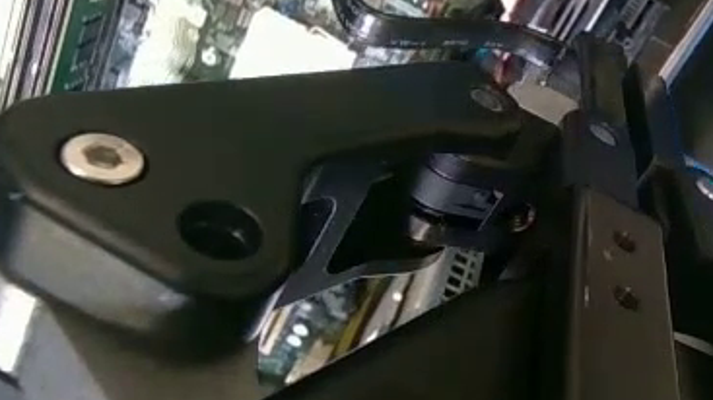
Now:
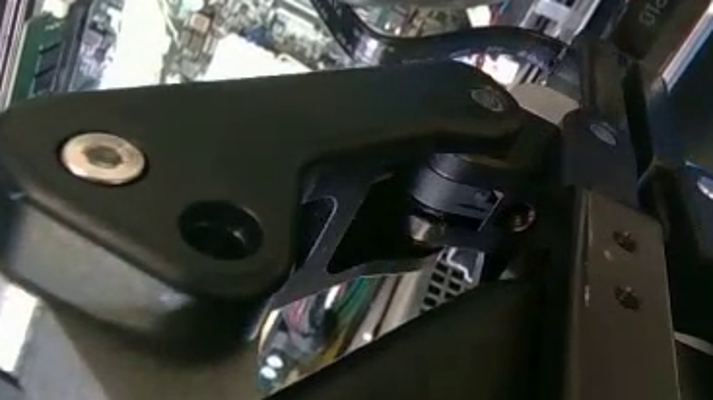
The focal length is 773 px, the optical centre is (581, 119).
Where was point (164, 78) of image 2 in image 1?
[196, 53]
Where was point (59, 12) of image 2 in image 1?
out of view
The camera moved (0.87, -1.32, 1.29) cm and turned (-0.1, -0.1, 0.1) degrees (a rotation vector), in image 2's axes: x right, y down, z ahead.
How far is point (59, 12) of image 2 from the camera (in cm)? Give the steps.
In image 1: out of view, so can't triangulate
Depth by eye ≈ 29.2 cm
